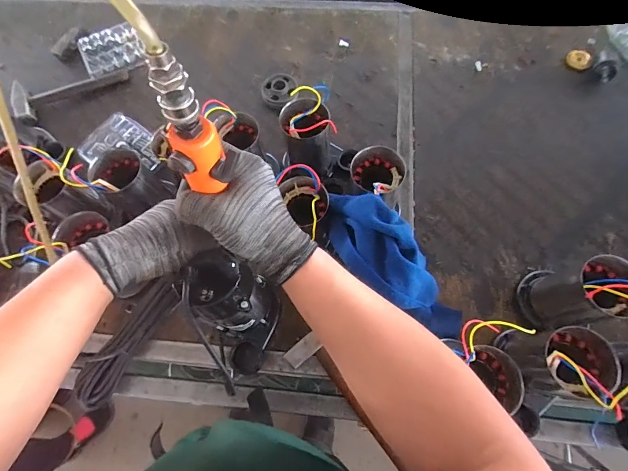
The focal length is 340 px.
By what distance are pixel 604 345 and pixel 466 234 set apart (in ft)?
0.95

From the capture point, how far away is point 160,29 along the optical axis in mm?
949

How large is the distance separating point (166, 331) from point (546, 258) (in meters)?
0.76

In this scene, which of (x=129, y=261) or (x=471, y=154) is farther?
(x=471, y=154)

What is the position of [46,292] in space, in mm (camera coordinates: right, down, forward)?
(-225, 48, 290)

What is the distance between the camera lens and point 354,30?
929 mm

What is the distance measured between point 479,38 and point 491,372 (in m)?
0.83

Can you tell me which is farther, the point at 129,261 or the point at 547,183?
the point at 547,183

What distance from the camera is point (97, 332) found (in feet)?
2.20

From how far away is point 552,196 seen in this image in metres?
0.74

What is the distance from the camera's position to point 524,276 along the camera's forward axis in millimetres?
664

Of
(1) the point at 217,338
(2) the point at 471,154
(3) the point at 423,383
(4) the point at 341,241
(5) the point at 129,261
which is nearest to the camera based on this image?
(3) the point at 423,383

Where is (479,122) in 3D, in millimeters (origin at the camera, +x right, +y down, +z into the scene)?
(385, -263, 802)

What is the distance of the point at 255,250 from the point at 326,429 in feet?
3.94

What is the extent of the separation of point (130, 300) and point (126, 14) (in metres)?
0.61

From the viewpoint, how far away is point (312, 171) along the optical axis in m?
0.57

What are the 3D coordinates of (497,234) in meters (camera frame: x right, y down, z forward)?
(0.374, -0.001, 0.703)

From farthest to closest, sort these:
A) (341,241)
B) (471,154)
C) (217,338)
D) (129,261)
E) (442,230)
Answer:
(471,154)
(442,230)
(217,338)
(341,241)
(129,261)

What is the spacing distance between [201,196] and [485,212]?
62.8cm

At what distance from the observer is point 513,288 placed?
66.8cm

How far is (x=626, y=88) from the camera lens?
80.1cm

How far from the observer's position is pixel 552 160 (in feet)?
2.52
